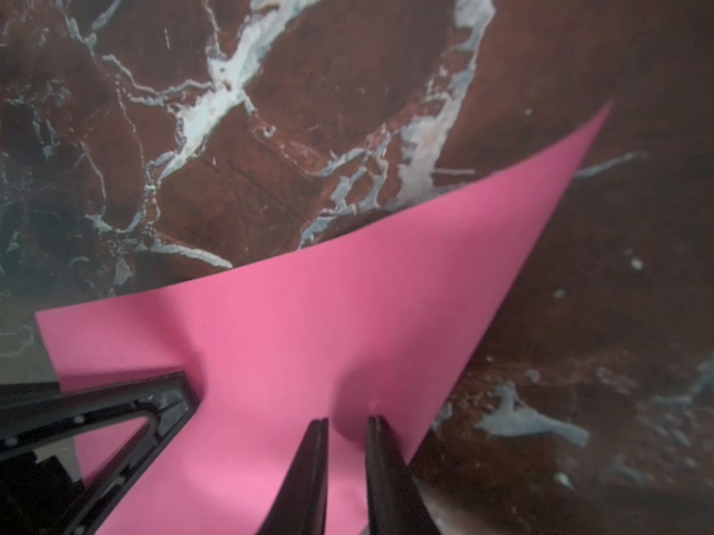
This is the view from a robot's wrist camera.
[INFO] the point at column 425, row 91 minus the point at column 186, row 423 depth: -2.9 centimeters
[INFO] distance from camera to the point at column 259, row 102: 10.3 centimeters
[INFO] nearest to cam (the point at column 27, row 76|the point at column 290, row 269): the point at column 290, row 269
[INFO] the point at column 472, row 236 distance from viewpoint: 8.4 centimeters
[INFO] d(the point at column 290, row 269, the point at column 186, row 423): 7.2 centimeters
